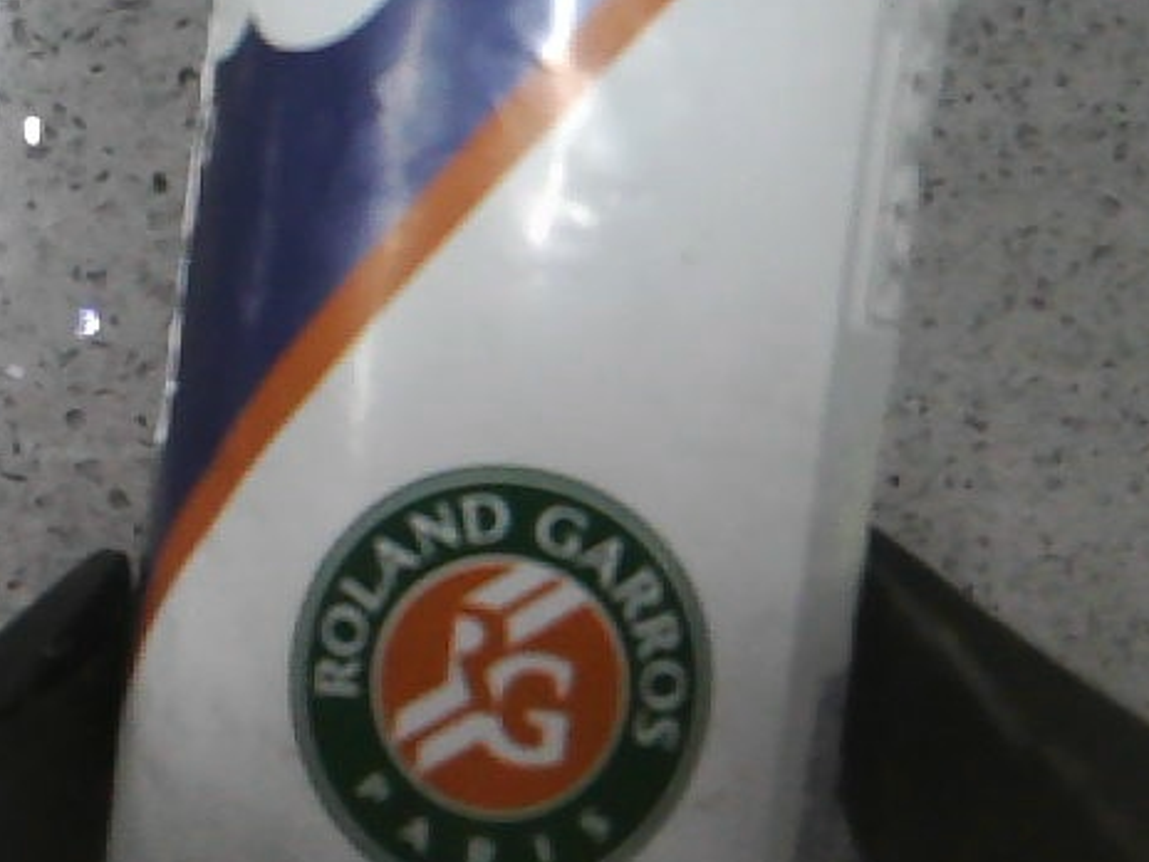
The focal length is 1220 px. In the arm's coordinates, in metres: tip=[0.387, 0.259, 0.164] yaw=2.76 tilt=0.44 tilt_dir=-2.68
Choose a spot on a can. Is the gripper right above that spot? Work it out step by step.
Can: pixel (513, 226)
Where the gripper would land: (382, 534)
Gap right in the image ≈ -0.010 m (as if seen from straight overhead; perspective puts the point's pixel right of the landing spot)
Gap up in the image ≈ 0.037 m
Image right, in the arm's axes = (cos(yaw), sin(yaw)) = (cos(2.76), sin(2.76)) = (-0.928, 0.372)
Image up, in the arm's axes = (-sin(yaw), cos(yaw)) = (-0.372, -0.928)
Move = gap right · image right + gap up · image up = -0.010 · (-0.928, 0.372) + 0.037 · (-0.372, -0.928) = (-0.004, -0.038) m
Goal = tip + move = (0.387, 0.259) + (-0.004, -0.038) = (0.383, 0.221) m
Length of the move = √((-0.004)² + (-0.038)²) = 0.038 m
Lined up (within 0.02 m)? 0.038 ≥ 0.02, so no
